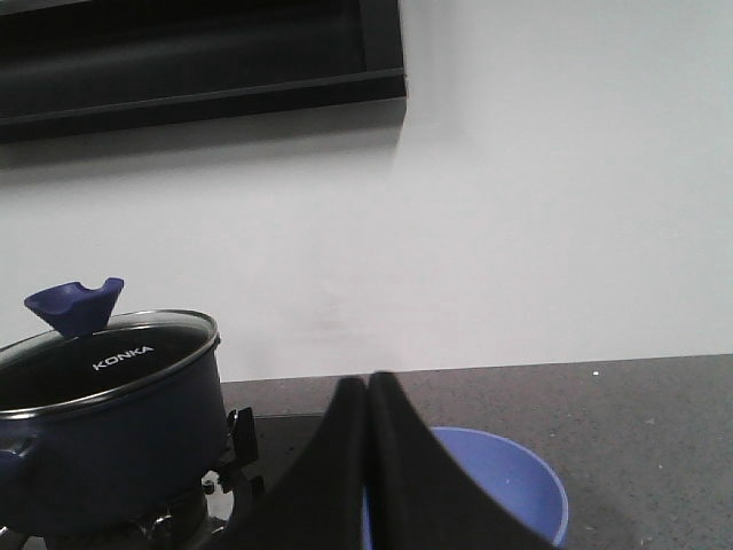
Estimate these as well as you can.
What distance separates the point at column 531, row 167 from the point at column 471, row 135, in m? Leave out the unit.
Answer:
0.072
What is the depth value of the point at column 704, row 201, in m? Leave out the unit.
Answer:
0.578
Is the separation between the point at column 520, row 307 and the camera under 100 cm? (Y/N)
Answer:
Y
